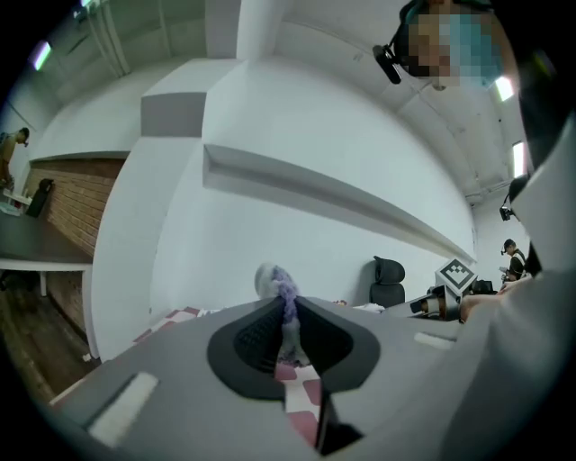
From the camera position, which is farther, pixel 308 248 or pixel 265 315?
pixel 308 248

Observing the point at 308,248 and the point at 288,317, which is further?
the point at 308,248

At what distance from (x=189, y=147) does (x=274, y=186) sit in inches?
17.80

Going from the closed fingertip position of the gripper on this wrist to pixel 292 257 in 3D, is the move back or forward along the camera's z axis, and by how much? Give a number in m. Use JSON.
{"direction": "forward", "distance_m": 0.552}

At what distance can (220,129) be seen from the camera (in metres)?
0.534

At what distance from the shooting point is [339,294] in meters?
0.690

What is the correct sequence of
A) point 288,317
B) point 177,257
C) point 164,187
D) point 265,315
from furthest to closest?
point 177,257 > point 164,187 > point 288,317 > point 265,315

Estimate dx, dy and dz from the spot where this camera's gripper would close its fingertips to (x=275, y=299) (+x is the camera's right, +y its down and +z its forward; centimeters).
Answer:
(-1.8, 0.2, -0.9)

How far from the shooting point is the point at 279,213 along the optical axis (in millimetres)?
681

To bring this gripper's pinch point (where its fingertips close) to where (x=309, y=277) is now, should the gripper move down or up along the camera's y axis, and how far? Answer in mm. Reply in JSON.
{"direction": "down", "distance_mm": 190}

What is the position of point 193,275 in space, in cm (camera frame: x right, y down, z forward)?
(-44.4, 21.1, 54.3)

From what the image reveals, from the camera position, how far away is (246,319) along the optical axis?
68mm

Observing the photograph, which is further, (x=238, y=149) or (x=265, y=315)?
(x=238, y=149)

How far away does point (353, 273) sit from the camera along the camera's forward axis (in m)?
0.732

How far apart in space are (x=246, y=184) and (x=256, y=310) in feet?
2.230

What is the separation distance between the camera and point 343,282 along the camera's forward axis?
70.7 centimetres

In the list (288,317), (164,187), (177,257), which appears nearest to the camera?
(288,317)

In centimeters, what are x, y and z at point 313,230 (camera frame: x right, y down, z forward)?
(13.6, 0.5, 70.9)

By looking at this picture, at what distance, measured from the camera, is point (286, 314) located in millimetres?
98

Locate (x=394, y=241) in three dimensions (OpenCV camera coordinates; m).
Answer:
(0.799, 0.088, 0.863)

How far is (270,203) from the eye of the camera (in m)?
0.679

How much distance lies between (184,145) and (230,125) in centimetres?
24.5

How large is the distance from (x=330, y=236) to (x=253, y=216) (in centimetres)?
42.5

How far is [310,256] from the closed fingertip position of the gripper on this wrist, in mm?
590

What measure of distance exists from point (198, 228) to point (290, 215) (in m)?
0.458

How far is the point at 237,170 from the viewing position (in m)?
0.651

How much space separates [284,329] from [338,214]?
0.751 m
